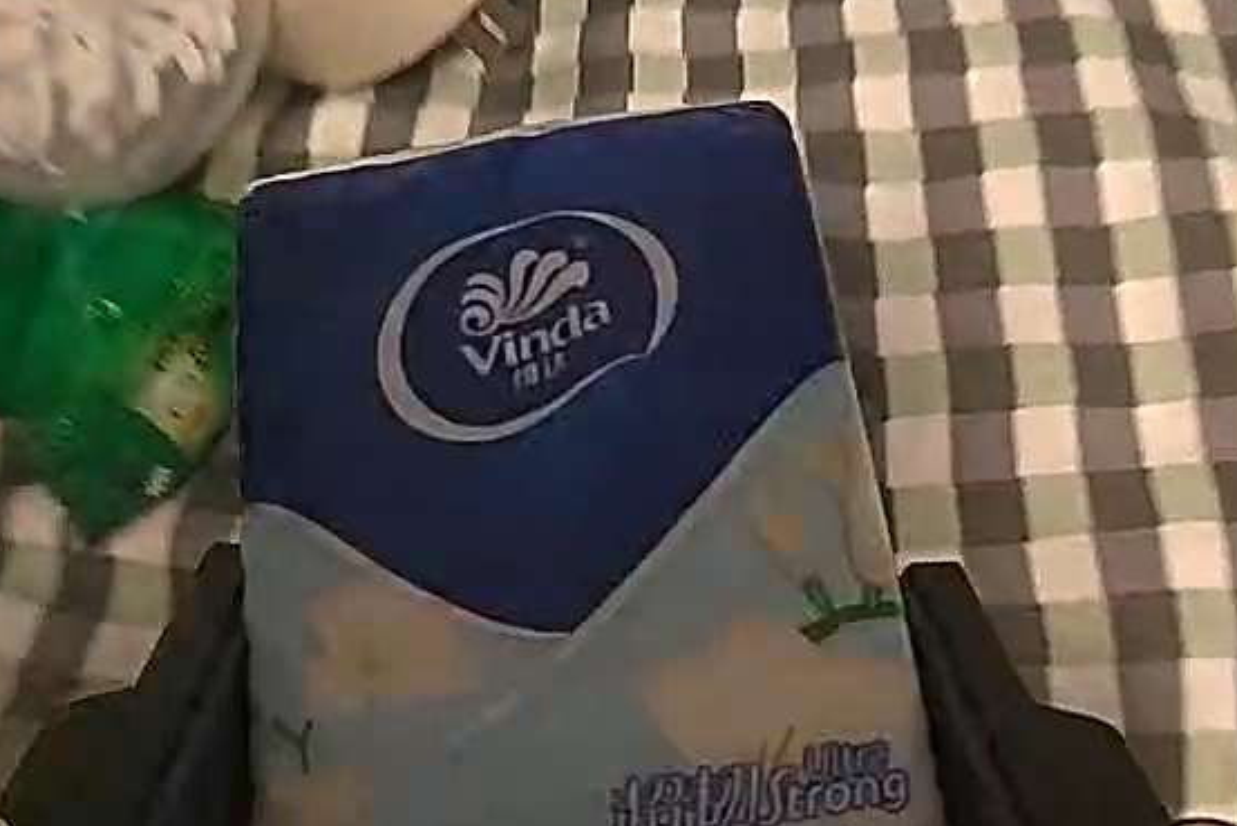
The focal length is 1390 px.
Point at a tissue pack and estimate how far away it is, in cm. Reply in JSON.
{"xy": [569, 562], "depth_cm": 10.3}
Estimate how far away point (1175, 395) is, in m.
0.19
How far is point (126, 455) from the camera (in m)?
0.19
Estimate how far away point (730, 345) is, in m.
0.11
